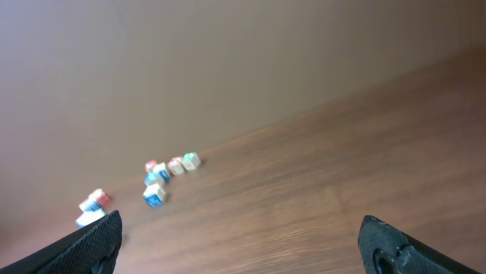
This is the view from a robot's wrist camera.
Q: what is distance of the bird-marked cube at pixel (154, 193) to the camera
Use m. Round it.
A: 0.51 meters
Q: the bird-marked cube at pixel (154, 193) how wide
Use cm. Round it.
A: 4 centimeters
